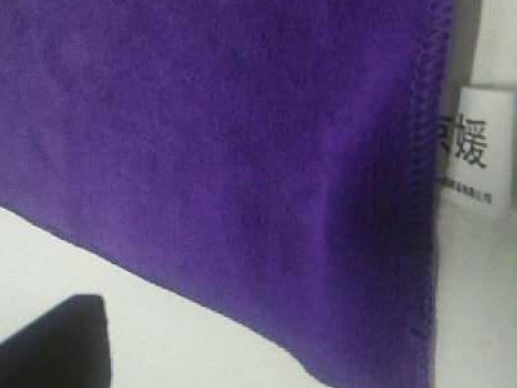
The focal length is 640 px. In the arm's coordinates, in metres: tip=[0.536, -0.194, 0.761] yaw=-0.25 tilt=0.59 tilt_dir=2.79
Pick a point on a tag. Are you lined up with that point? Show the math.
Tag: at (476, 135)
Spot straight below the gripper: (394, 290)
Gap right in the image: about 0.015 m
Gap up in the image: about 0.037 m
Image right, in the arm's axes = (cos(yaw), sin(yaw)) = (cos(-0.25), sin(-0.25)) = (0.969, -0.247)
Image up, in the arm's axes = (-sin(yaw), cos(yaw)) = (0.247, 0.969)
Move = gap right * image right + gap up * image up = 0.015 * (0.969, -0.247) + 0.037 * (0.247, 0.969) = (0.024, 0.032) m
Goal = tip + move = (0.536, -0.194) + (0.024, 0.032) = (0.560, -0.162) m
Length of the move = sqrt(0.024^2 + 0.032^2) = 0.040 m
Lined up (within 0.02 m)? 0.040 >= 0.02, so no
